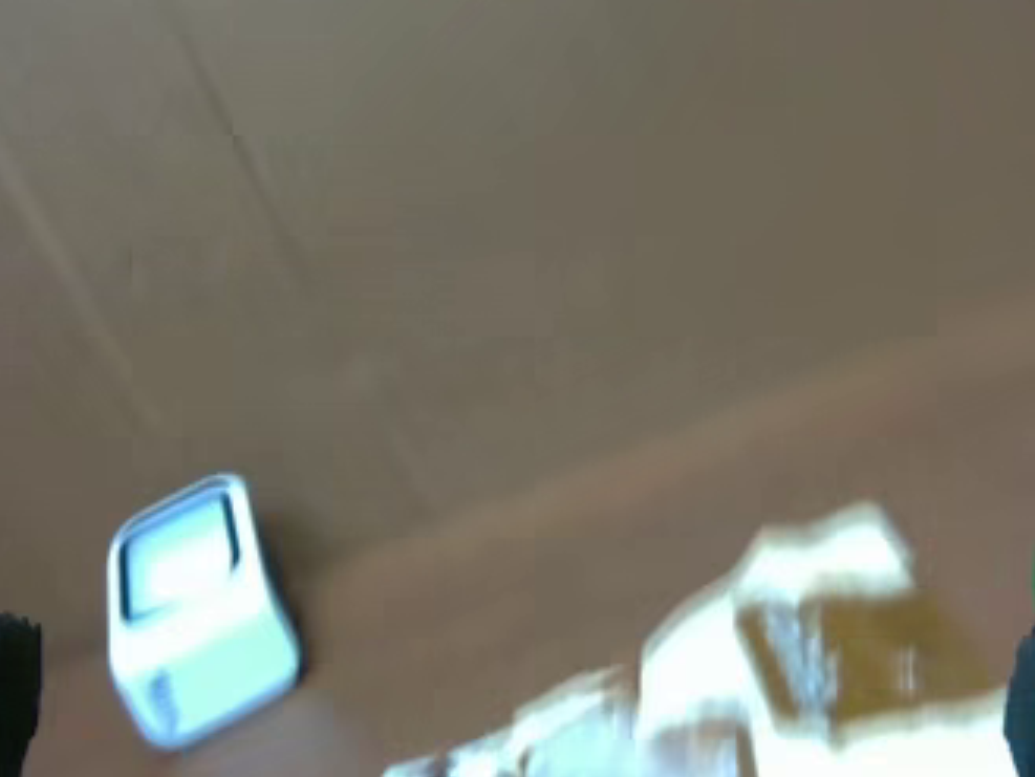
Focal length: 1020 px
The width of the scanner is 3.7 inches.
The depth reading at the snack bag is 12.2 inches.
